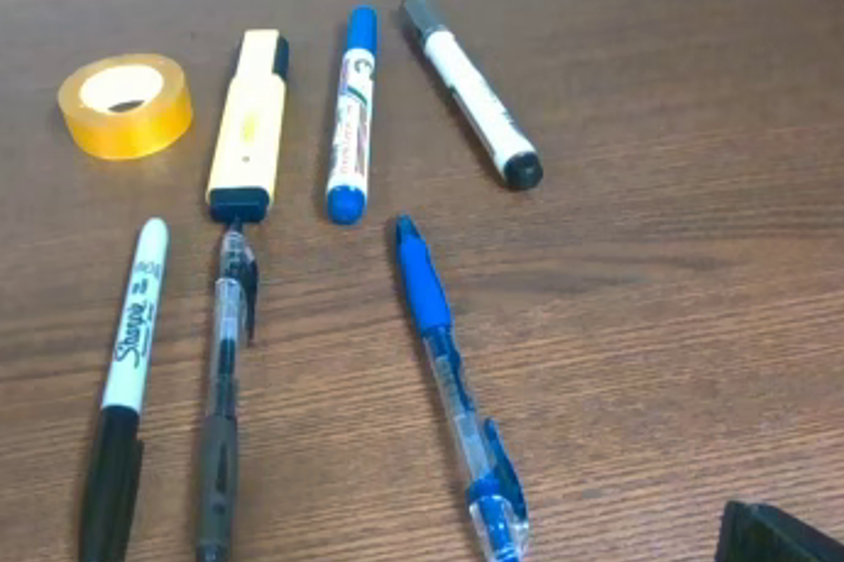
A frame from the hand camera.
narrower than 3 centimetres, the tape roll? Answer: Nope.
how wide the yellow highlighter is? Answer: 2.5 centimetres.
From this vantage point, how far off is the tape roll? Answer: 35.6 centimetres.
